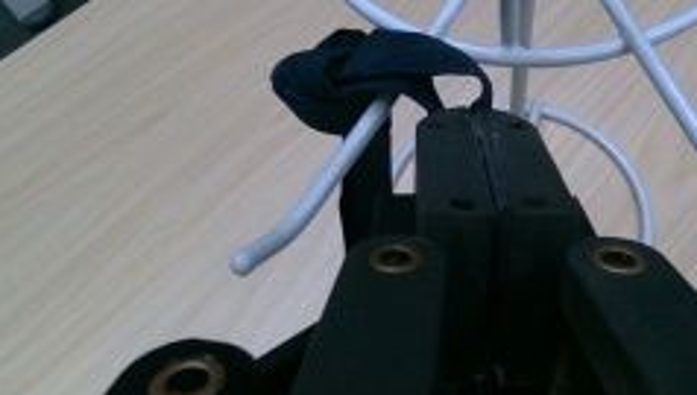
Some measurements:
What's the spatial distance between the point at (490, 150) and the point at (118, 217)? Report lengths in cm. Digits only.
29.2
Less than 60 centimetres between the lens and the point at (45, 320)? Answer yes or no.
yes
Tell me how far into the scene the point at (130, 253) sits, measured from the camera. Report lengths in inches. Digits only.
13.7
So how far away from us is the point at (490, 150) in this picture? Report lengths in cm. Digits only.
10.6
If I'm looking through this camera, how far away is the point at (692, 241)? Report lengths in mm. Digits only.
298
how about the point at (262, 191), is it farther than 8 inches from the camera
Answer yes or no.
yes
